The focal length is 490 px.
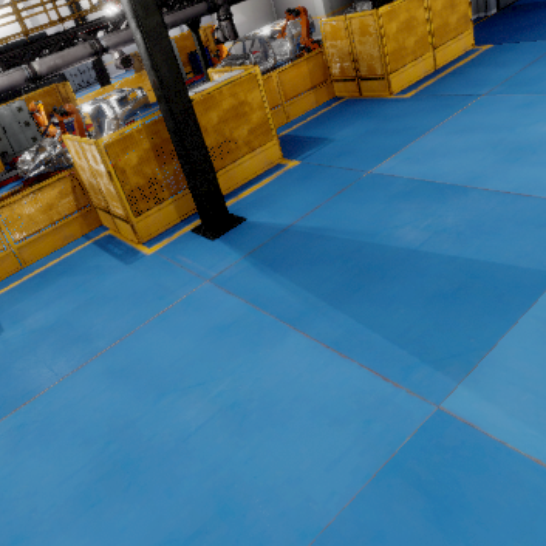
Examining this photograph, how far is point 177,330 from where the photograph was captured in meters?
7.03

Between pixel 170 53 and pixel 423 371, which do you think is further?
pixel 170 53

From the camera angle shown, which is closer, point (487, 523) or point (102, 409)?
point (487, 523)

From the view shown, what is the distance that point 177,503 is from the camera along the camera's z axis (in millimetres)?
4834

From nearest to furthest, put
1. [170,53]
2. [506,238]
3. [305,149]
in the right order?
1. [506,238]
2. [170,53]
3. [305,149]

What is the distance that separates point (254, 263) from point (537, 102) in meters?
6.92

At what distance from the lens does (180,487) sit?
4.96 metres

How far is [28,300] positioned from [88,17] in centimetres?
3239

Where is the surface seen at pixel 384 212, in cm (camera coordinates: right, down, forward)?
(177, -103, 829)

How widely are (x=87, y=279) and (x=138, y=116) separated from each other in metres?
13.5

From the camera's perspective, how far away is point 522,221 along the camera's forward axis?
7.16 m

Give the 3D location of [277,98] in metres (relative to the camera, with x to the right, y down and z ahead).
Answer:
(0.09, -4.88, 13.34)

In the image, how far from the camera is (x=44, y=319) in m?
8.19

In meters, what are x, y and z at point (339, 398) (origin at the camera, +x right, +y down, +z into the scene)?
(0.65, 1.25, 5.41)

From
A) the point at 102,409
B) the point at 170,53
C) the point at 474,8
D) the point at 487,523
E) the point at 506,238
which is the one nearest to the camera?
the point at 487,523

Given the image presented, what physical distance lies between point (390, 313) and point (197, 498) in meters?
3.04

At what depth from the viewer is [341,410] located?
17.3 feet

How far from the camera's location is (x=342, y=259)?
24.6 feet

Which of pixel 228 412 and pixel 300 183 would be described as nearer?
pixel 228 412

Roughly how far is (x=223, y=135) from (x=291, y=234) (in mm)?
3158

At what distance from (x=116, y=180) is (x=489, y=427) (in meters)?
7.06

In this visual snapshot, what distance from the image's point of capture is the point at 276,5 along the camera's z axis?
2463cm

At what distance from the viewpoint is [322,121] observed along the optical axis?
42.8 feet
